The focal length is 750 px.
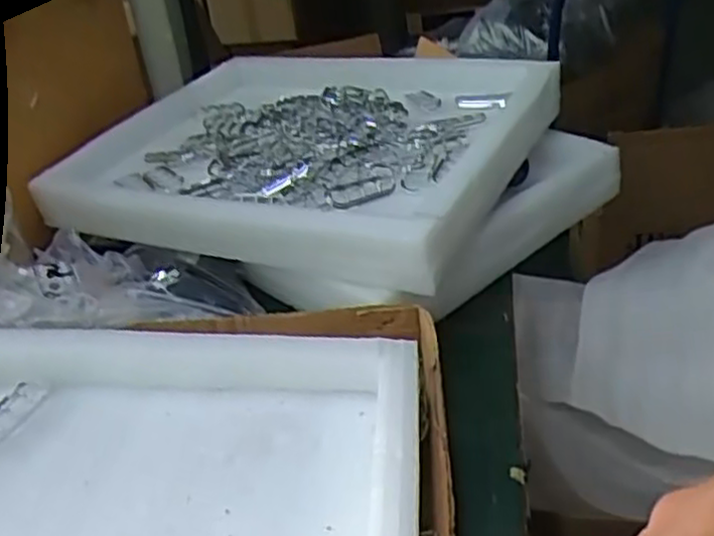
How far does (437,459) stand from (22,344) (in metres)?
0.239

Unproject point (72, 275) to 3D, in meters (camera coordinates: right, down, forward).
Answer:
(-0.197, 0.005, 0.518)

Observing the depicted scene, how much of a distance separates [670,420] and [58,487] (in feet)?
2.606

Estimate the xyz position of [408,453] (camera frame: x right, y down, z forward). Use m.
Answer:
(0.023, 0.082, 0.331)

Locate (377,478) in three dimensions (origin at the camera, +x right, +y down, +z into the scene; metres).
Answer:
(0.009, 0.092, 0.329)

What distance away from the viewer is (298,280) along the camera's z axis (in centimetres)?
51.9

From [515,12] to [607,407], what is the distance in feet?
3.825

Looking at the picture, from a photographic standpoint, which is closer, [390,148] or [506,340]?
[506,340]

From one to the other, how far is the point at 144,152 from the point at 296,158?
152 millimetres

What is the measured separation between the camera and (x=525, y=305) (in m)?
1.102

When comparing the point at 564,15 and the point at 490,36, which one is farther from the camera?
the point at 490,36

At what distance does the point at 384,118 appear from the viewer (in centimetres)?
61.5

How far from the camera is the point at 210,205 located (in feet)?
1.698

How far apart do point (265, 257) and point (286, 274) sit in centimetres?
1.9

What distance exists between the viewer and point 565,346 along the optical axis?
1.130 meters

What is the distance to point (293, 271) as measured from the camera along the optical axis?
1.680 feet

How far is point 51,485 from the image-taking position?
36.0cm

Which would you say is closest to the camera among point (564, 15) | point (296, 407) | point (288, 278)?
point (296, 407)

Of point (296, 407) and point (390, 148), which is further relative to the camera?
point (390, 148)

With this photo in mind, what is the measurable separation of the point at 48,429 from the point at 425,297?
0.230m

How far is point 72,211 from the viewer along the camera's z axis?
57.2 cm

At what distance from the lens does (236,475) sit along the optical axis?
1.191 ft

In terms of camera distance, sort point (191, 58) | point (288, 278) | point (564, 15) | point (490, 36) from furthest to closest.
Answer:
1. point (490, 36)
2. point (564, 15)
3. point (191, 58)
4. point (288, 278)
